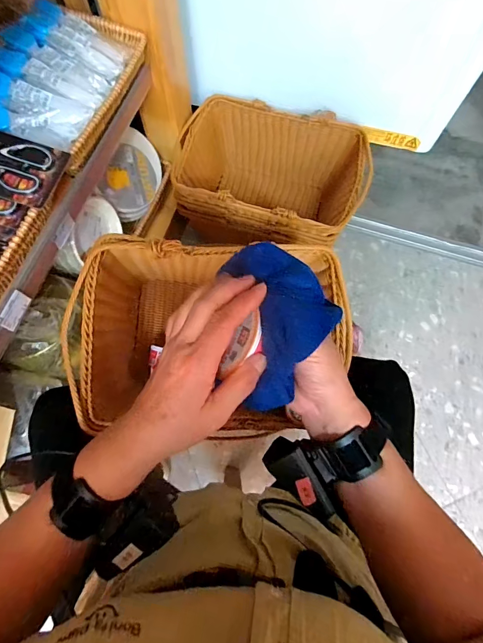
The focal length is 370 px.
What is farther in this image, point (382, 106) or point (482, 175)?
point (482, 175)

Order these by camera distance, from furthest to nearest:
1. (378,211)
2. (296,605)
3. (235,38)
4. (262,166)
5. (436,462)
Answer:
(378,211), (262,166), (436,462), (235,38), (296,605)

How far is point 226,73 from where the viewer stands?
3.307ft

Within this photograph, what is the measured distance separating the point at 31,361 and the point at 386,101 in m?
1.111

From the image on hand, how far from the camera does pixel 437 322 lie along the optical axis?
120.1 cm

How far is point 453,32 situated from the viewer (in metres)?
0.778

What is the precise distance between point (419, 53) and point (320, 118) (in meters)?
0.260

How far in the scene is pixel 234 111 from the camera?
1.037m

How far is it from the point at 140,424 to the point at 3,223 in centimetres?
49.4

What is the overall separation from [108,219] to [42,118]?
37.3cm

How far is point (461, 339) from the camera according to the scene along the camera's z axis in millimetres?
1191

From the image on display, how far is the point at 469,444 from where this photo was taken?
1.086m

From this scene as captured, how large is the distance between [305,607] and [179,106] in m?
1.021

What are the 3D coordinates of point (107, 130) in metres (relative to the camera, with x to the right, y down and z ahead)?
(-0.268, -0.384, 0.696)

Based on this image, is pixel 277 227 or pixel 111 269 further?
pixel 277 227

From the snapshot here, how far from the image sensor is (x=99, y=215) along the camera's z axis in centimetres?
95.3

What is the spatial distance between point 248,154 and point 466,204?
860mm

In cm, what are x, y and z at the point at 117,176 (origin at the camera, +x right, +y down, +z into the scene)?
(-34.5, -40.7, 98.1)

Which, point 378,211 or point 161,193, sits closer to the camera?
point 161,193

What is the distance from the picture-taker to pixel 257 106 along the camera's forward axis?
3.276ft

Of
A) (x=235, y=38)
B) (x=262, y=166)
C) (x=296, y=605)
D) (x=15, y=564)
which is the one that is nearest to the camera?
(x=296, y=605)

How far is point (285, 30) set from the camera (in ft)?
2.989

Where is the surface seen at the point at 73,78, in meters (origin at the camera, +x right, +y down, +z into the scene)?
(-0.311, -0.452, 0.635)
